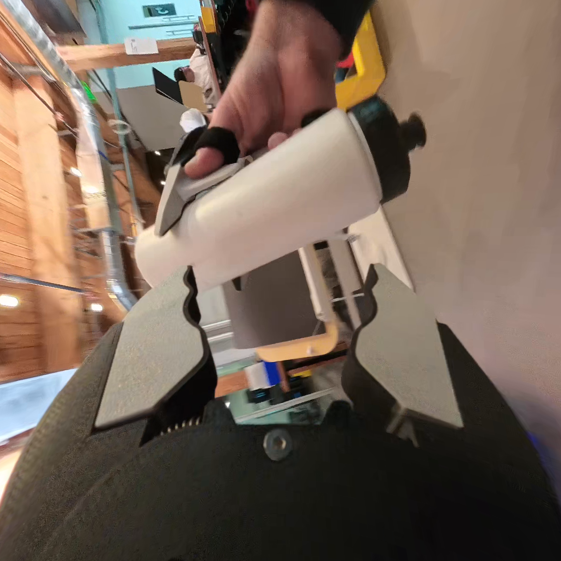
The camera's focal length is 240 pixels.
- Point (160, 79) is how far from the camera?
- 216.9 centimetres.
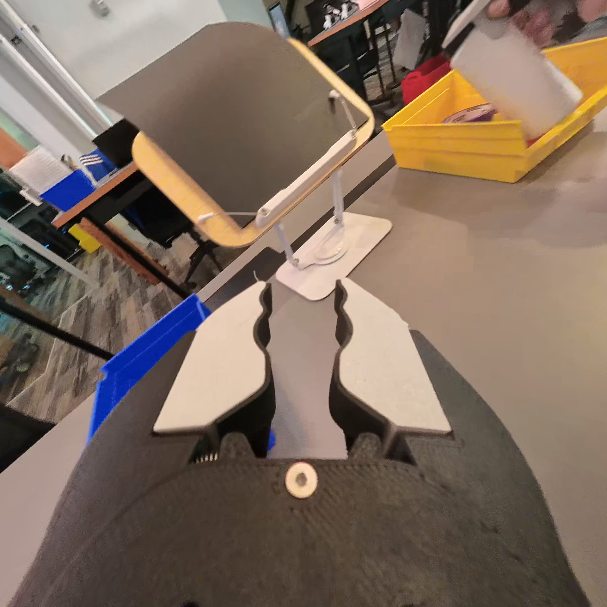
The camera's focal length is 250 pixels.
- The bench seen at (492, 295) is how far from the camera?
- 32.4 centimetres.
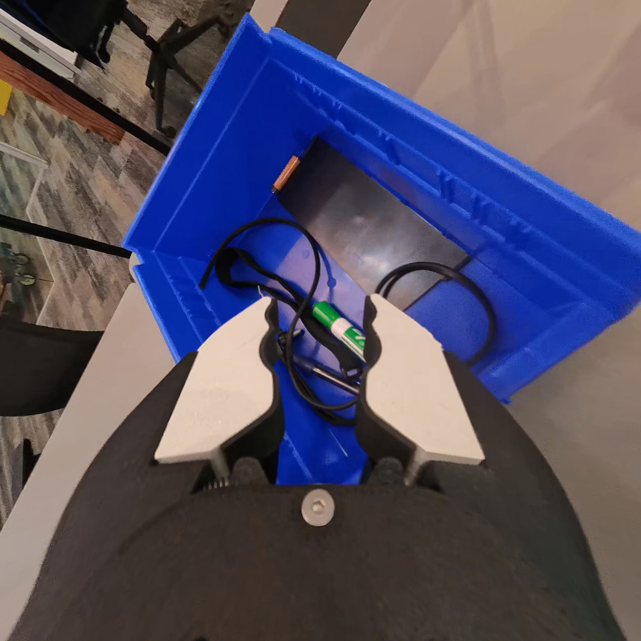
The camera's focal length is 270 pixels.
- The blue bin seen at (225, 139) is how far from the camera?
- 23.6 centimetres.
